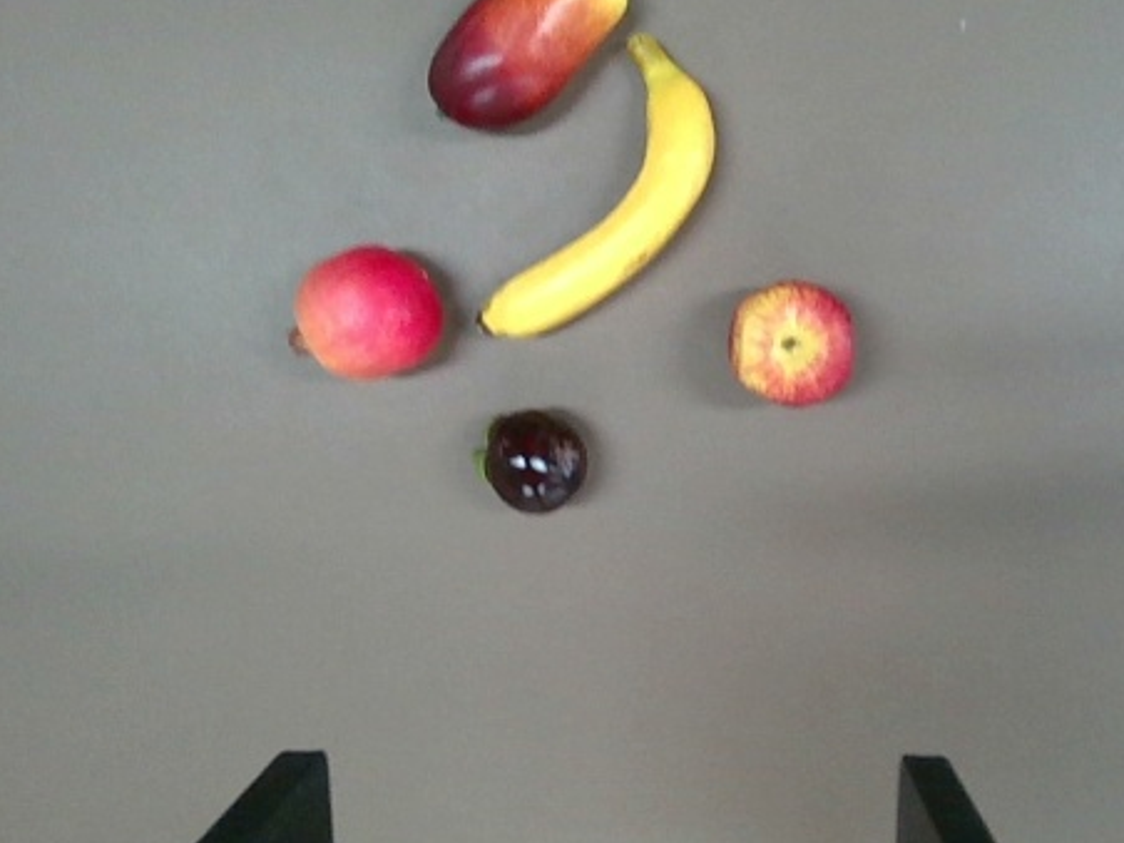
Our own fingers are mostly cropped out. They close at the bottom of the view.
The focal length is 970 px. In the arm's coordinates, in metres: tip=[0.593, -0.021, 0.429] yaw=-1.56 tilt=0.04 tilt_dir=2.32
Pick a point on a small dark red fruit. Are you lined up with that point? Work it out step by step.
Small dark red fruit: pixel (535, 456)
Going straight down, the gripper lands at: (681, 458)
Error right in the picture ≈ -0.081 m
Error up in the picture ≈ 0.009 m
Picture right, in the arm's axes = (cos(yaw), sin(yaw)) = (cos(-1.56), sin(-1.56)) = (0.011, -1.000)
Picture up, in the arm's axes = (-sin(yaw), cos(yaw)) = (1.000, 0.011)
Move = error right * picture right + error up * picture up = -0.081 * (0.011, -1.000) + 0.009 * (1.000, 0.011) = (0.008, 0.081) m
Goal = tip + move = (0.593, -0.021) + (0.008, 0.081) = (0.601, 0.060) m
Distance to move = sqrt(0.008^2 + 0.081^2) = 0.081 m
Lined up (within 0.02 m)? 0.081 >= 0.02, so no
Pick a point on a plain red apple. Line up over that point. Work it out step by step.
Plain red apple: pixel (792, 341)
Going straight down, the gripper lands at: (681, 458)
Error right in the picture ≈ 0.063 m
Error up in the picture ≈ 0.071 m
Picture right, in the arm's axes = (cos(yaw), sin(yaw)) = (cos(-1.56), sin(-1.56)) = (0.011, -1.000)
Picture up, in the arm's axes = (-sin(yaw), cos(yaw)) = (1.000, 0.011)
Move = error right * picture right + error up * picture up = 0.063 * (0.011, -1.000) + 0.071 * (1.000, 0.011) = (0.072, -0.062) m
Goal = tip + move = (0.593, -0.021) + (0.072, -0.062) = (0.665, -0.083) m
Distance to move = sqrt(0.072^2 + (-0.062)^2) = 0.095 m
Already lined up (within 0.02 m)? 0.095 >= 0.02, so no
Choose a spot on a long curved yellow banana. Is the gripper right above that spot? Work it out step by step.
Long curved yellow banana: pixel (580, 274)
Going straight down, the gripper lands at: (681, 458)
Error right in the picture ≈ -0.054 m
Error up in the picture ≈ 0.111 m
Picture right, in the arm's axes = (cos(yaw), sin(yaw)) = (cos(-1.56), sin(-1.56)) = (0.011, -1.000)
Picture up, in the arm's axes = (-sin(yaw), cos(yaw)) = (1.000, 0.011)
Move = error right * picture right + error up * picture up = -0.054 * (0.011, -1.000) + 0.111 * (1.000, 0.011) = (0.110, 0.055) m
Goal = tip + move = (0.593, -0.021) + (0.110, 0.055) = (0.703, 0.034) m
Distance to move = sqrt(0.110^2 + 0.055^2) = 0.123 m
Lined up (within 0.02 m)? 0.123 >= 0.02, so no
